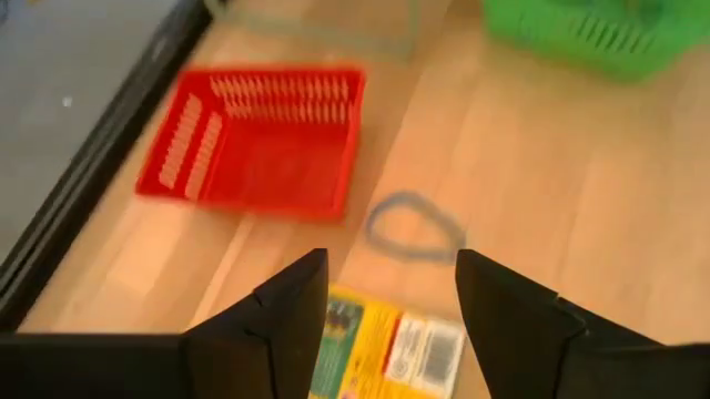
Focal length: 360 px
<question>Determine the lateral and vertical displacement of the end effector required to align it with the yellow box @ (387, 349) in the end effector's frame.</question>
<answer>right: 0.8 cm, down: 10.8 cm</answer>
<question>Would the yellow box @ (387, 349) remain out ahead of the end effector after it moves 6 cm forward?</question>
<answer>yes</answer>
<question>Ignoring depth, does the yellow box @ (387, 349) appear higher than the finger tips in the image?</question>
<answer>no</answer>
